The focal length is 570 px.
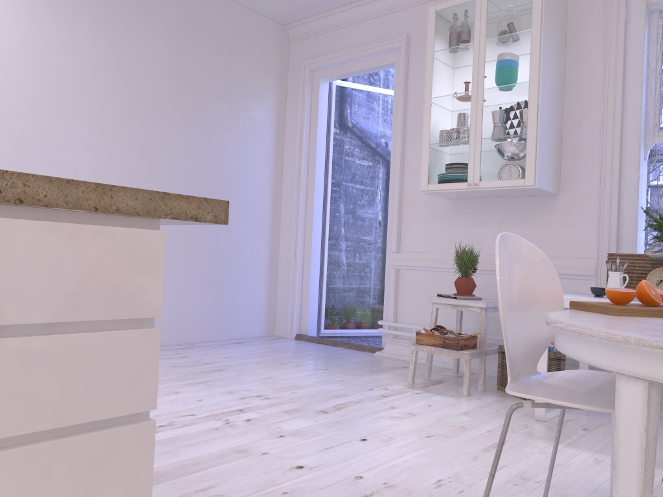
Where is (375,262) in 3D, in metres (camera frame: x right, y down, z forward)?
(0.43, 0.14, 5.61)

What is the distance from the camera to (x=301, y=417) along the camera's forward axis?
2672mm

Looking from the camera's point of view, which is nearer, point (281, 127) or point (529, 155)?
point (529, 155)

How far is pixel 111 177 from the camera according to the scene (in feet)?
13.6

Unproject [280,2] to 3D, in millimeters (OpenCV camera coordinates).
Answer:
(-438, -2117, 4946)

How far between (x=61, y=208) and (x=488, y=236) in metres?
3.55

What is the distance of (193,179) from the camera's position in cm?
469

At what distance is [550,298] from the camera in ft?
5.63

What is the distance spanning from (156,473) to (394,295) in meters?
2.83

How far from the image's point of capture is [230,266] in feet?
16.4

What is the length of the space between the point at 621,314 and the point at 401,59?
352 cm

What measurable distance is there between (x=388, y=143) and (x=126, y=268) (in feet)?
16.2

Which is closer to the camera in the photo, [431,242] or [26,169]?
[26,169]

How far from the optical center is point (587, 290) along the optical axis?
3.60 m

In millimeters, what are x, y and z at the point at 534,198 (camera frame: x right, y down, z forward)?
(1361, -332, 3851)

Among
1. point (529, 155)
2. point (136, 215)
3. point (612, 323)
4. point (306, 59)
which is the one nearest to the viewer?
point (136, 215)

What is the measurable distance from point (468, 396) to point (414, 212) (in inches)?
65.0

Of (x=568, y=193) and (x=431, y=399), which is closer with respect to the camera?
(x=431, y=399)

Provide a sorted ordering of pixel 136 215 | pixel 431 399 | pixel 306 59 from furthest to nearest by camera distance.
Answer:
pixel 306 59
pixel 431 399
pixel 136 215

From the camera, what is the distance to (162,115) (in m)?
4.46

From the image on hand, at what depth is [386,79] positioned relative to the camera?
631cm

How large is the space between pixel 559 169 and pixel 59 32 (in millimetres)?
3439

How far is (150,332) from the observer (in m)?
0.96
